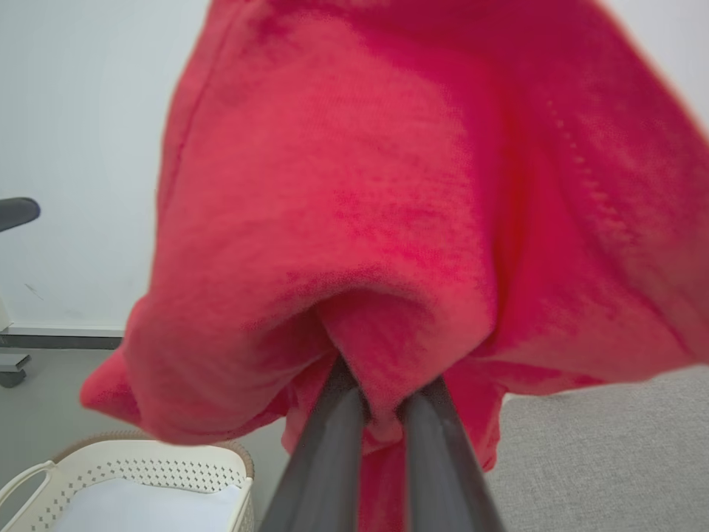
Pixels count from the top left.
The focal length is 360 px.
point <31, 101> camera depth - 749 mm.
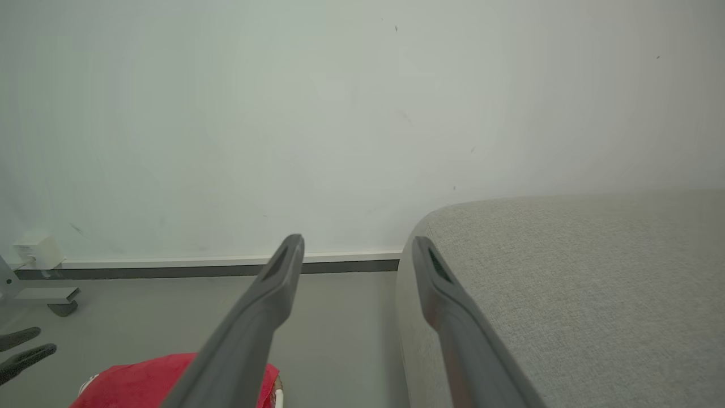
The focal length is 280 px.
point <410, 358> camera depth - 387 mm.
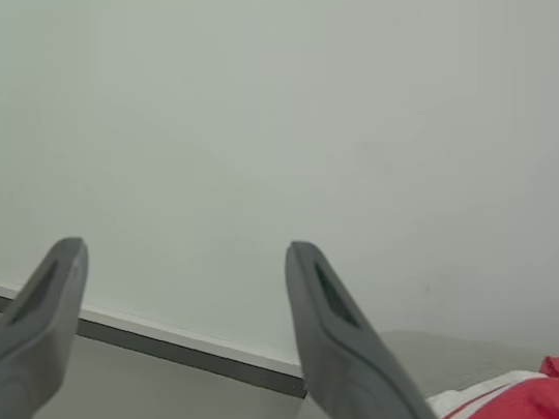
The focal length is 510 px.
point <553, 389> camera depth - 319 mm.
